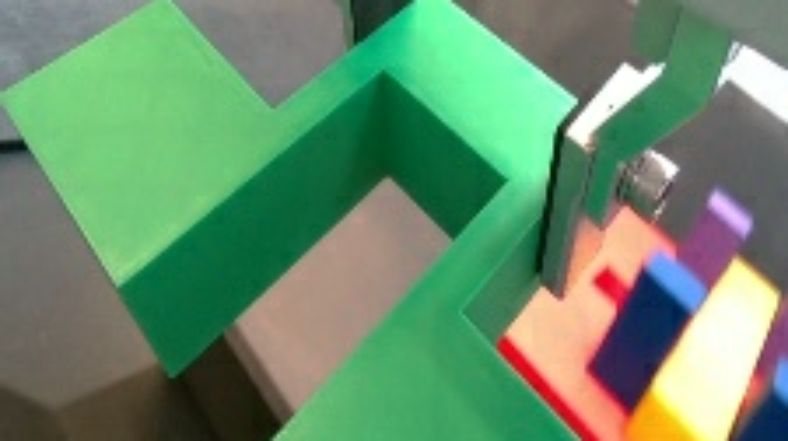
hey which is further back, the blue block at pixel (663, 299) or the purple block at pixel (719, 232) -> The purple block.
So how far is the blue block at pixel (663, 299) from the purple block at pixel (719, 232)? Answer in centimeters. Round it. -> 14 cm.
